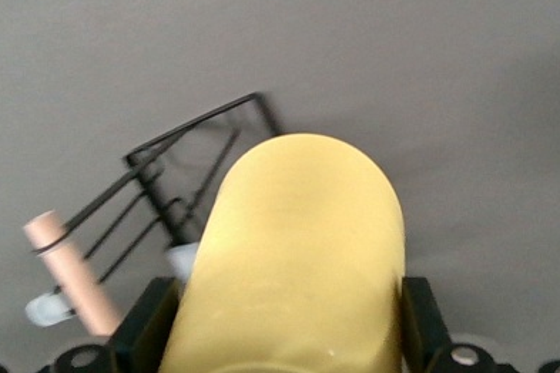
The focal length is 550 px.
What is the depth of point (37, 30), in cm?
43.5
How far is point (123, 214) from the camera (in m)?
0.467
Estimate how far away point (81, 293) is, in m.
0.286
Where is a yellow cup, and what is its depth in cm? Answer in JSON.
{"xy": [280, 363], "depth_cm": 10.7}
